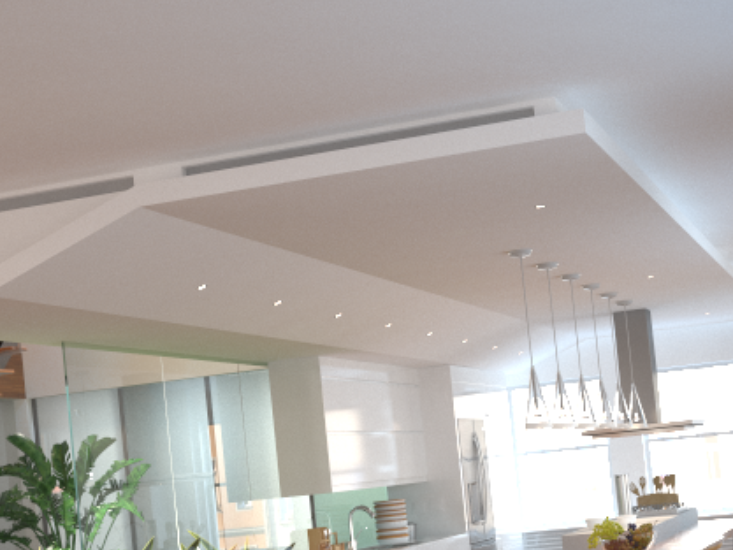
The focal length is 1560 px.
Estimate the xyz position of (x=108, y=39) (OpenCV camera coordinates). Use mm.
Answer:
(-754, -682, 4636)

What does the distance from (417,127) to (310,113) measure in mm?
510

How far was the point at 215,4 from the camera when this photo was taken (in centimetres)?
441

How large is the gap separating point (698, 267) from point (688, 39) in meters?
5.24

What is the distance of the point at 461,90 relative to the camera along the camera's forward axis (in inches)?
223

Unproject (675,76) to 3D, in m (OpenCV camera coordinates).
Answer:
(1.13, -0.72, 5.79)

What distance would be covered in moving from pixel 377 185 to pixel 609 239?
260 centimetres

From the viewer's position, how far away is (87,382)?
8.65 meters

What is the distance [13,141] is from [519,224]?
9.29 ft

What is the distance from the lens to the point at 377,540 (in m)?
12.7

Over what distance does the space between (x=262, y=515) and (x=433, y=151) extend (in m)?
5.40

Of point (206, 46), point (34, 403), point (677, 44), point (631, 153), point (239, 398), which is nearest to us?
point (206, 46)

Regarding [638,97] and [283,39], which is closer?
[283,39]

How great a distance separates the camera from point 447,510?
1327 cm

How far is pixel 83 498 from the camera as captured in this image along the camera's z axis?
8.42 meters

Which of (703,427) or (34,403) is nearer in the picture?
(34,403)

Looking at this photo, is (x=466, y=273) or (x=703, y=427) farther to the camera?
(x=703, y=427)

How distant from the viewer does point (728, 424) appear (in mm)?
15263

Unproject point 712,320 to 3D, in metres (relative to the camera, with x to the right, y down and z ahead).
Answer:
(3.29, 0.44, 14.83)

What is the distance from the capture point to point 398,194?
6.57 m

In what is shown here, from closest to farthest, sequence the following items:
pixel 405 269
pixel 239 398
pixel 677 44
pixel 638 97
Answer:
pixel 677 44 → pixel 638 97 → pixel 405 269 → pixel 239 398

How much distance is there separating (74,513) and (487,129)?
6482 millimetres

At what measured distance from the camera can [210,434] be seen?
10122 mm
